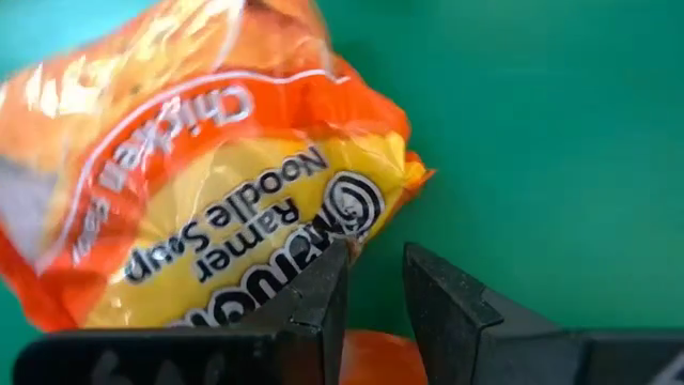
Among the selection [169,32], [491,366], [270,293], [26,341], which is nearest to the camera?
[491,366]

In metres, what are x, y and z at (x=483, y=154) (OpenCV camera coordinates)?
(0.050, -0.015, 0.126)

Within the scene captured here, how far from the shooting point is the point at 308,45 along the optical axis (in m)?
0.111

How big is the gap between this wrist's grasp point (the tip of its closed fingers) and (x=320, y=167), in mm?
33

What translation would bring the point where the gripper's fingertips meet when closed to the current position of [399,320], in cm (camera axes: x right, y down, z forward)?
(0.8, 2.3, 0.6)

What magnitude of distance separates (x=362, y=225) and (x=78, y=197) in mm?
88

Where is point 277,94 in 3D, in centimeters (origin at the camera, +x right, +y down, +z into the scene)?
(-2.1, -3.1, 10.5)

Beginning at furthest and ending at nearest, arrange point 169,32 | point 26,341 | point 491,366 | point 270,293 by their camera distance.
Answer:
point 26,341 > point 169,32 > point 270,293 > point 491,366

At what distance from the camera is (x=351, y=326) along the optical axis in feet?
0.377

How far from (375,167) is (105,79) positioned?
9.5 centimetres

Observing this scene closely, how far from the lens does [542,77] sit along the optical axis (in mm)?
129

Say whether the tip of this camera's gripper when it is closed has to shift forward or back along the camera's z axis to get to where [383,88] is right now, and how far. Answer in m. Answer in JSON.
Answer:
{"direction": "forward", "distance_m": 0.030}

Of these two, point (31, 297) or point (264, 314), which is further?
point (31, 297)

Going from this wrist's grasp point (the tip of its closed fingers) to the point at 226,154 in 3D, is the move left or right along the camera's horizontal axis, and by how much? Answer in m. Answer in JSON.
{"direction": "left", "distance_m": 0.044}

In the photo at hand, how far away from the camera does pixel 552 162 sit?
0.121 m

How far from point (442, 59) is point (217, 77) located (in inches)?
3.41

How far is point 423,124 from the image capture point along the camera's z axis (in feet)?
0.434

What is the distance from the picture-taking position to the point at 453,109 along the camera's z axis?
0.132 meters

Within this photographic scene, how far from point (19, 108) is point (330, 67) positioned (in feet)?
0.359

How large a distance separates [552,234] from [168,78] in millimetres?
134

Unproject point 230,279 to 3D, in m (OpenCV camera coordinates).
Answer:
(-0.031, 0.023, 0.094)

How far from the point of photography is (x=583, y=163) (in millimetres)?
119

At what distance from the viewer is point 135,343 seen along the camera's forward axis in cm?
3.5

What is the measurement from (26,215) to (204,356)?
116 mm

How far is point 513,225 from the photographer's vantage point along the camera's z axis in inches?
4.64

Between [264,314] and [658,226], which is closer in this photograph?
[264,314]

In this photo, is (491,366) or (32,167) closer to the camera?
(491,366)
